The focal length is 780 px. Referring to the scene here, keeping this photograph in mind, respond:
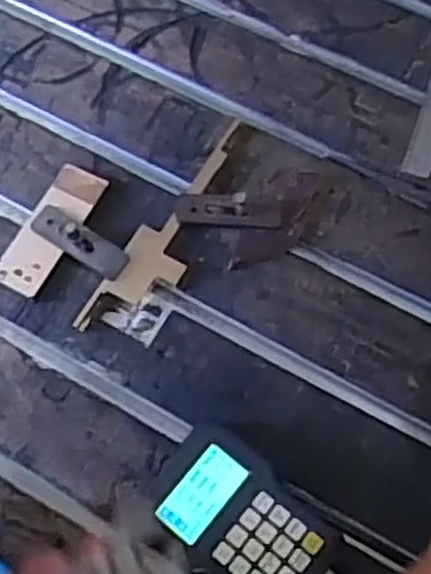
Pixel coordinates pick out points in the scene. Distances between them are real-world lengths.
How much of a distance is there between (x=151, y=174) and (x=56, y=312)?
0.16 meters

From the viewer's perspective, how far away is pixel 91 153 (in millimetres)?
780

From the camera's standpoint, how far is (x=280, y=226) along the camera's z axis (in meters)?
0.72

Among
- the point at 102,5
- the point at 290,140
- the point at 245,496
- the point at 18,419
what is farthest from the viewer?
the point at 102,5

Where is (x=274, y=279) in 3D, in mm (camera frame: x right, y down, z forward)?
(53, -7, 702)

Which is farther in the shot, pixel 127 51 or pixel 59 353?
pixel 127 51

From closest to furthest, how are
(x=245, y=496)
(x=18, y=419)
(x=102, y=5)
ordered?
1. (x=245, y=496)
2. (x=18, y=419)
3. (x=102, y=5)

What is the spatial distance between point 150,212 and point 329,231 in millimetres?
171

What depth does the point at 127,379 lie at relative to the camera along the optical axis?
27.18 inches

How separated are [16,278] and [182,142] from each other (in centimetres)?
20.6

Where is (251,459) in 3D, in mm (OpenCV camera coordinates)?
(30, 139, 627)

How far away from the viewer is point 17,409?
0.69 m

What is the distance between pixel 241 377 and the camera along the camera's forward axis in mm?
681

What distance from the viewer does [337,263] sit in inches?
27.87

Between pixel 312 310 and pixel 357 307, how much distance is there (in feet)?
0.13

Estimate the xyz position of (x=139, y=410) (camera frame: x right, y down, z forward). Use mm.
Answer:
(-65, 107, 680)

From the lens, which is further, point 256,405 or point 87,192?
point 87,192

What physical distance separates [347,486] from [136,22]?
20.44 inches

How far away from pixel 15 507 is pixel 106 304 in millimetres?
189

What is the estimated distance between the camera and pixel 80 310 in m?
0.71

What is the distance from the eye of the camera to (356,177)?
742 millimetres

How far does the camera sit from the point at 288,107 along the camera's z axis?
0.77m

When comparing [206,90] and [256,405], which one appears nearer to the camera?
[256,405]
